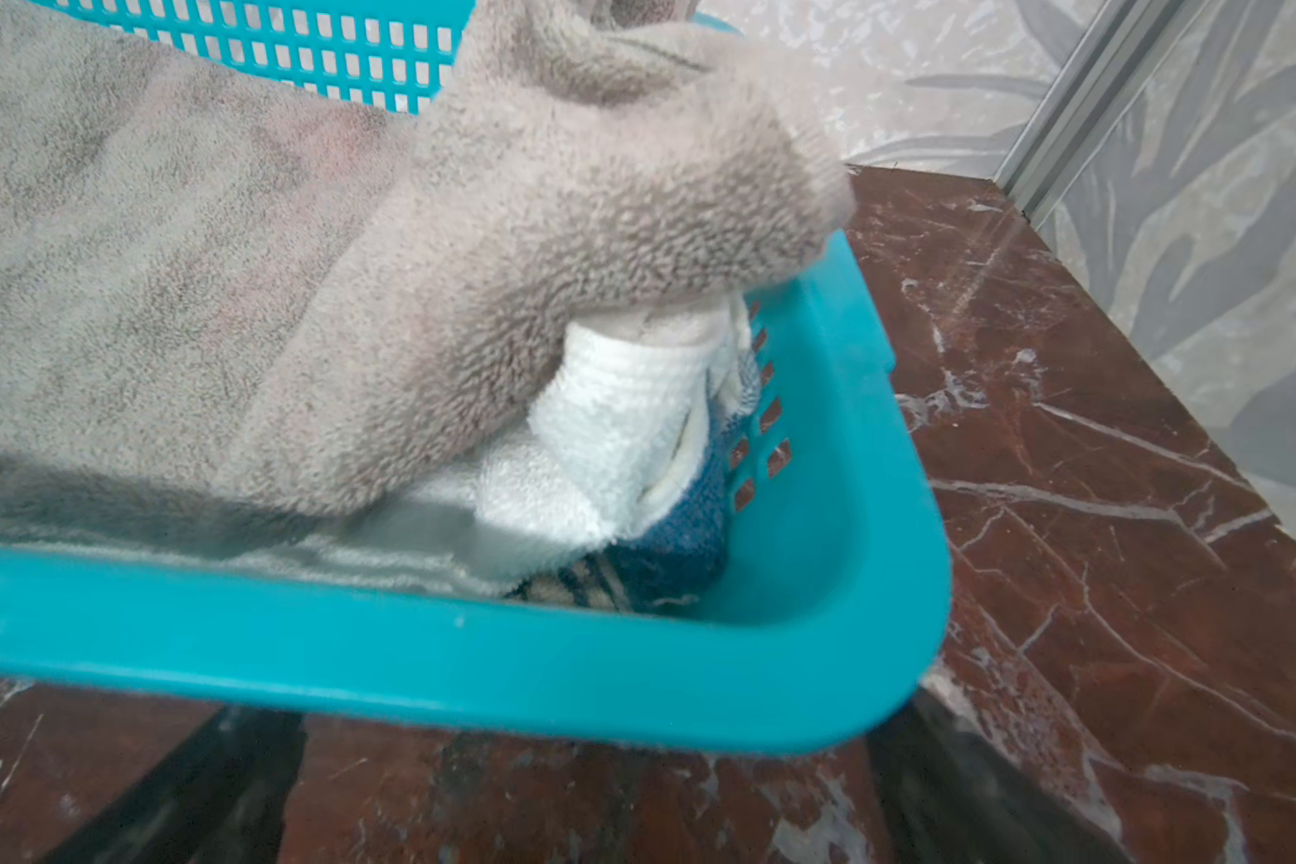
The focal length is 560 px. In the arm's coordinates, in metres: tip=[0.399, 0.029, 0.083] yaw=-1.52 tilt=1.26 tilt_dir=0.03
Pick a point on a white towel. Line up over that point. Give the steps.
White towel: at (618, 422)
Where the gripper would land: (570, 690)
Error right in the picture ~ 0.006 m
Error up in the picture ~ 0.031 m
Picture right, in the arm's axes = (cos(yaw), sin(yaw)) = (cos(-1.52), sin(-1.52)) = (0.051, -0.999)
Picture up, in the arm's axes = (-sin(yaw), cos(yaw)) = (0.999, 0.051)
Move = error right * picture right + error up * picture up = 0.006 * (0.051, -0.999) + 0.031 * (0.999, 0.051) = (0.031, -0.004) m
Target = tip + move = (0.399, 0.029) + (0.031, -0.004) = (0.430, 0.025) m
Length of the move = sqrt(0.031**2 + (-0.004)**2) = 0.031 m
Lined up before the move (within 0.02 m)? 0.031 >= 0.02, so no
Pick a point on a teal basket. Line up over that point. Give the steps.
Teal basket: at (403, 646)
Where the gripper would land: (570, 690)
Error right in the picture ~ -0.023 m
Error up in the picture ~ -0.005 m, after correcting for the viewing angle (in raw pixels, the point is above the landing spot)
Picture right, in the arm's axes = (cos(yaw), sin(yaw)) = (cos(-1.52), sin(-1.52)) = (0.051, -0.999)
Picture up, in the arm's axes = (-sin(yaw), cos(yaw)) = (0.999, 0.051)
Move = error right * picture right + error up * picture up = -0.023 * (0.051, -0.999) + (-0.005) * (0.999, 0.051) = (-0.006, 0.023) m
Target = tip + move = (0.399, 0.029) + (-0.006, 0.023) = (0.393, 0.052) m
Length of the move = sqrt((-0.006)**2 + 0.023**2) = 0.024 m
Lined up before the move (within 0.02 m)? 0.024 >= 0.02, so no
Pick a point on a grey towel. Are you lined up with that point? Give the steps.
Grey towel: at (146, 215)
Where the gripper would land: (570, 690)
Error right in the picture ~ -0.145 m
Error up in the picture ~ 0.142 m
Picture right, in the arm's axes = (cos(yaw), sin(yaw)) = (cos(-1.52), sin(-1.52)) = (0.051, -0.999)
Picture up, in the arm's axes = (-sin(yaw), cos(yaw)) = (0.999, 0.051)
Move = error right * picture right + error up * picture up = -0.145 * (0.051, -0.999) + 0.142 * (0.999, 0.051) = (0.134, 0.152) m
Target = tip + move = (0.399, 0.029) + (0.134, 0.152) = (0.533, 0.181) m
Length of the move = sqrt(0.134**2 + 0.152**2) = 0.203 m
Lined up (within 0.02 m)? 0.203 >= 0.02, so no
